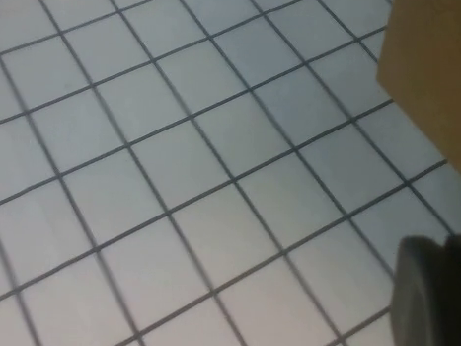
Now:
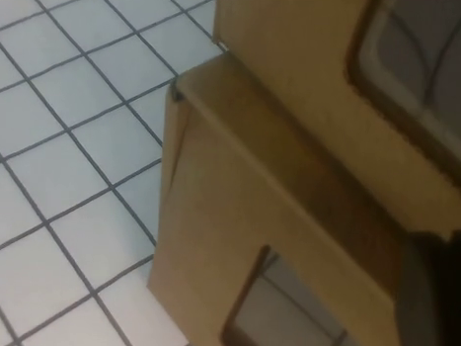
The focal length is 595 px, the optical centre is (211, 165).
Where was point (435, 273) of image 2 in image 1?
on the gripper
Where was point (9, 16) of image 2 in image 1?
out of view
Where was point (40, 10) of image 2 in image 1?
out of view
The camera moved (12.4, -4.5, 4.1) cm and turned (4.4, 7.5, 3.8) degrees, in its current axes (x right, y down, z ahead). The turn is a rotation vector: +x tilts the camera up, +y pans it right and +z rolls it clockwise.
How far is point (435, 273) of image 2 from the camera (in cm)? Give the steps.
Same point in image 1: it moves with the camera, so can't triangulate
Estimated depth ≈ 9.3 cm
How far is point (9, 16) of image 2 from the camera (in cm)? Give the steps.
Same point in image 1: out of view, so can't triangulate
Estimated depth ≈ 44.1 cm
